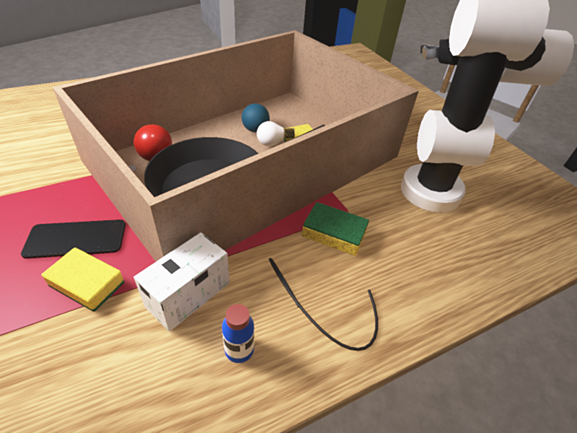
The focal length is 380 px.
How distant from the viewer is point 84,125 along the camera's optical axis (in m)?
0.628

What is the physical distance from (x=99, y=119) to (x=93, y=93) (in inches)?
2.24

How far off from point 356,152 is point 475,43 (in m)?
0.279

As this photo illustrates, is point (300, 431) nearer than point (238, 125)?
No

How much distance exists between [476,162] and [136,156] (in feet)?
2.313

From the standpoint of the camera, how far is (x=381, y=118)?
0.768 meters

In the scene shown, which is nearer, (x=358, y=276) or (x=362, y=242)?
(x=358, y=276)

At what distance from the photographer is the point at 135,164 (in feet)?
2.724

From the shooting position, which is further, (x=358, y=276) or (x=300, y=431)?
(x=300, y=431)

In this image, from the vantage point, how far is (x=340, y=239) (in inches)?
26.58

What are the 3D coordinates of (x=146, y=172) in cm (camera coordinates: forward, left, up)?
(74.4, 27.7, 8.5)

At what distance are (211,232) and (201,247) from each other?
0.168ft

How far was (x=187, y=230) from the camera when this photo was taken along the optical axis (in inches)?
22.87

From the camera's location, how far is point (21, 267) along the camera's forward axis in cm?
62.3

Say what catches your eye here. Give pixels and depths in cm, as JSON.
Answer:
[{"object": "sponge", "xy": [84, 278], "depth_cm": 57.8}, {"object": "phone", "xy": [73, 237], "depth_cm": 66.3}, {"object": "bottle", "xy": [238, 334], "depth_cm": 48.6}]

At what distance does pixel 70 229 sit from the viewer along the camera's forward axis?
26.59 inches

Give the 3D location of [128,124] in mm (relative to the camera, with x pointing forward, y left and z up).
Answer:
(840, 353, 203)

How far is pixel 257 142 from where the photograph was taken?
3.016 feet
